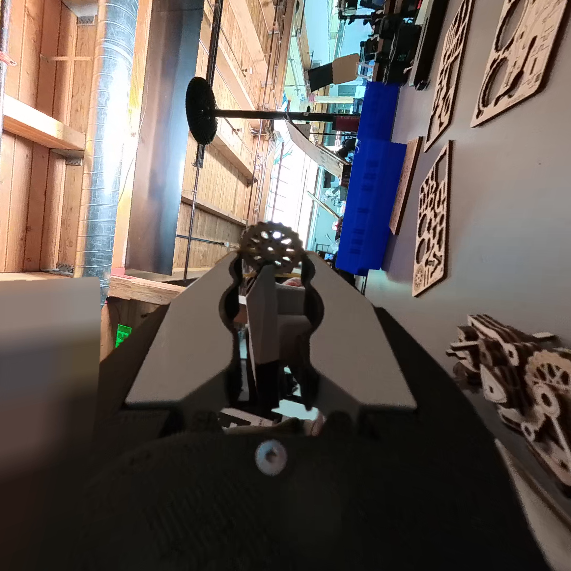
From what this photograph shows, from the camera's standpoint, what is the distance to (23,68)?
192.9cm

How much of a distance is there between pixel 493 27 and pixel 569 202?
23.0cm

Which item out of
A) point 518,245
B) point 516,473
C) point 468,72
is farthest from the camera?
point 468,72

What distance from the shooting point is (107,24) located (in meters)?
1.82

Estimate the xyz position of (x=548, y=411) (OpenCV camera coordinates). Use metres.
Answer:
(0.093, 0.044, 0.101)

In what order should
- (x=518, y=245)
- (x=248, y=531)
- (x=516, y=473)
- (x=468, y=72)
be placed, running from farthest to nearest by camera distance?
(x=468, y=72), (x=518, y=245), (x=516, y=473), (x=248, y=531)

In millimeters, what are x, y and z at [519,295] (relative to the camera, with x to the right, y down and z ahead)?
(133, 5, 159)

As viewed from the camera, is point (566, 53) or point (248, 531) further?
point (566, 53)

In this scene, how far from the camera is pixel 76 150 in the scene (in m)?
2.21

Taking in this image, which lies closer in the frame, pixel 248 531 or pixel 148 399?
pixel 248 531

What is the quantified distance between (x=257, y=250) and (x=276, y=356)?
0.227 feet

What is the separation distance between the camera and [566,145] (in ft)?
0.46

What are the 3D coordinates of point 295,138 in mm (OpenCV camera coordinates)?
(46, -829, 1457)

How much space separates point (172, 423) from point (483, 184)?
26.8 centimetres

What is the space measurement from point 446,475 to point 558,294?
5.12 inches

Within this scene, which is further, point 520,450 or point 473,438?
point 520,450

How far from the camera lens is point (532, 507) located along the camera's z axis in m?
0.13

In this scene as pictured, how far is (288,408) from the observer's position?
0.53 m

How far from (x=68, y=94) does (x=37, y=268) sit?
1637 millimetres

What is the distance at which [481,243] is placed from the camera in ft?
0.69

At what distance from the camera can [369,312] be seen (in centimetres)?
9.2

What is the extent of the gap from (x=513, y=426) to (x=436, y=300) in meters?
0.17

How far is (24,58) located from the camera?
1922 millimetres
